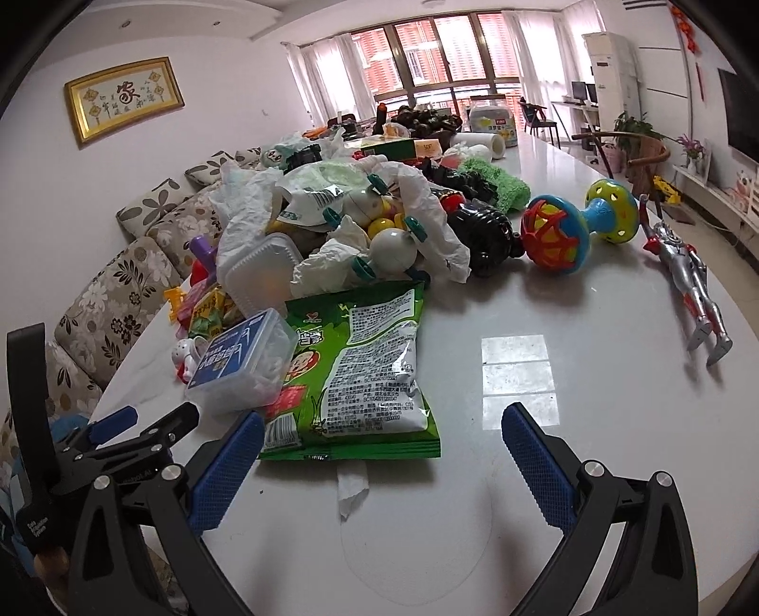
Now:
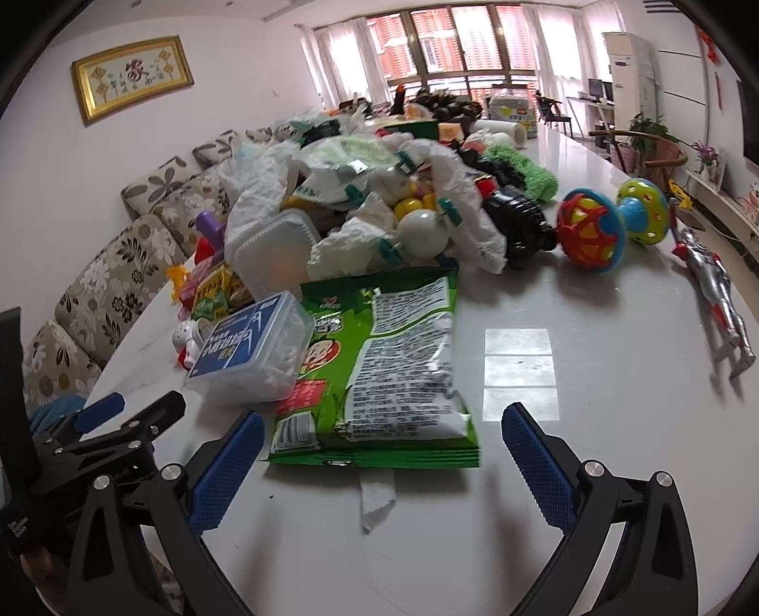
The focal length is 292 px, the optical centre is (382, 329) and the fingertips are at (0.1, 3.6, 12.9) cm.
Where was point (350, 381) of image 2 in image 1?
[325, 384]
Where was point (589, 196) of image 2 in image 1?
[549, 202]
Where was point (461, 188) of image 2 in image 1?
[427, 206]
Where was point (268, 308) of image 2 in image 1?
[255, 324]
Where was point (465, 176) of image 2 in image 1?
[431, 194]
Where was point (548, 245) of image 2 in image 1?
[515, 252]
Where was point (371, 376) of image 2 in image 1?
[343, 379]
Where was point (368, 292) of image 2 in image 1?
[345, 306]
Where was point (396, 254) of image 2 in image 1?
[369, 270]
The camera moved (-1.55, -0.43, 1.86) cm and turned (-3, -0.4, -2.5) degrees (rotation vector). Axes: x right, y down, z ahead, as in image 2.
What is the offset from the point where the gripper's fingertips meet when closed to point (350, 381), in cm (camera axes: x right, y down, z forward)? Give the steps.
In image 1: (325, 384)
Lens distortion: too large to triangulate
Depth: about 14.0 cm
Right of the camera = (x - centre x) * depth / focal length = (350 - 382) * 14.0 / 292 = -1.5 cm
Down from the camera = (y - centre y) * depth / focal length = (381 - 329) * 14.0 / 292 = 2.5 cm
Offset = (right, down, depth) - fingertips = (-1.5, 2.5, 14.0) - (0.1, 3.6, 12.9) = (-1.6, -1.1, 1.1) cm
Between the fingers? maybe
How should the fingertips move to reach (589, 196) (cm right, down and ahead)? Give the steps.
In image 1: (549, 202)
Lens distortion: too large to triangulate
Depth: about 14.8 cm
Right of the camera: about 14.3 cm
Down from the camera: about -9.2 cm
Offset = (right, down, depth) - fingertips = (14.3, -9.2, 14.8) - (0.1, 3.6, 12.9) = (14.2, -12.8, 1.9) cm
Between the fingers? no
